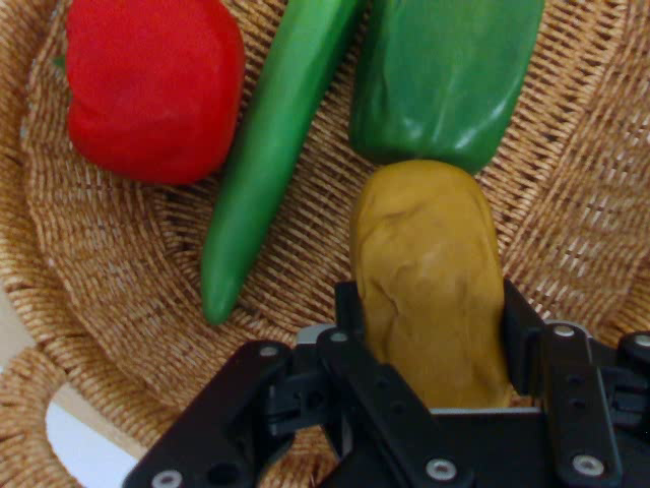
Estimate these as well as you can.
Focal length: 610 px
So how far away from us is the yellow-brown potato near (431, 286) in this picture?

roughly 0.174 m

Find the distance between the long green chili near (266, 154) and the camera.

roughly 0.259 m

From the camera's point of view, which is nearer: the red pepper near (153, 86) or pixel (146, 414)?

the red pepper near (153, 86)

how far is it the red pepper near (153, 86) to pixel (290, 200)

roughly 0.094 m

What distance separates the green bell pepper near (442, 72) from the camera?

roughly 0.234 m

